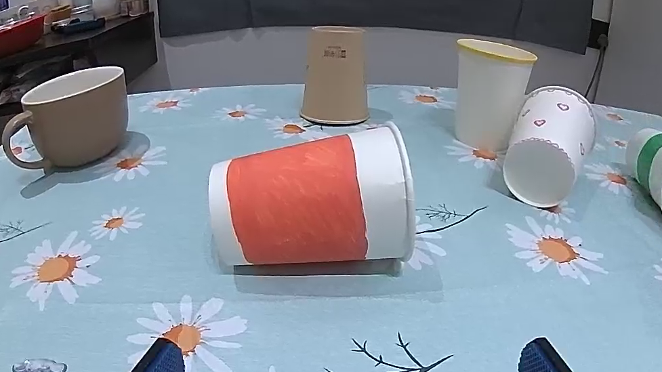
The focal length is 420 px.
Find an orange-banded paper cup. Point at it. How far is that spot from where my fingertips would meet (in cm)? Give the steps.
Where the fingertips would meet: at (348, 334), depth: about 13.1 cm
Orange-banded paper cup: at (337, 198), depth: about 17.9 cm
Forward = object depth - fingertip depth = 17.9 - 13.1 = 4.8 cm
Right of the fingertips: about -0.5 cm
Down from the fingertips: about -4.6 cm
Straight-line distance = sqrt(forward^2 + right^2 + down^2) = sqrt(4.8^2 + (-0.5)^2 + (-4.6)^2) = 6.7 cm
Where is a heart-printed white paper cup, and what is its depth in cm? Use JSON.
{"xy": [551, 143], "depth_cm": 24.9}
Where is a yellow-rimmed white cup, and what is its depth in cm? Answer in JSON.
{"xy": [494, 72], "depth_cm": 31.4}
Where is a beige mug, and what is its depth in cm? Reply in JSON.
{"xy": [77, 115], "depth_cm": 27.2}
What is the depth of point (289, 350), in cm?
17.2
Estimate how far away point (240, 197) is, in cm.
18.2
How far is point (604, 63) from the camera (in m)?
1.006
